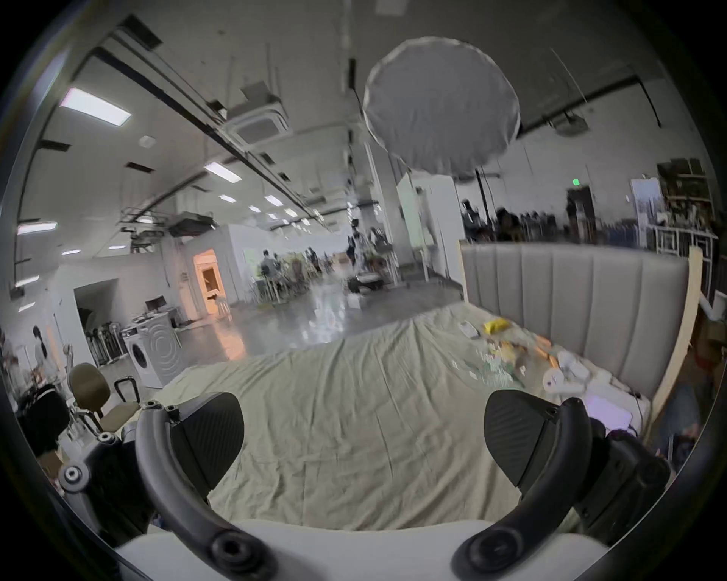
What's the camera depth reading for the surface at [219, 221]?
6.55 metres
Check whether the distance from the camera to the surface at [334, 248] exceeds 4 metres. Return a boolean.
true
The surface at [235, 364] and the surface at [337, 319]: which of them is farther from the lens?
the surface at [337, 319]
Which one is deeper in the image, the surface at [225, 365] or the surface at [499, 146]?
the surface at [225, 365]
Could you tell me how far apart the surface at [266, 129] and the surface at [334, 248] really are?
5.16 metres
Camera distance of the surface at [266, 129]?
2.58 metres
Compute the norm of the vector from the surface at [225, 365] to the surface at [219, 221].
7.71 metres
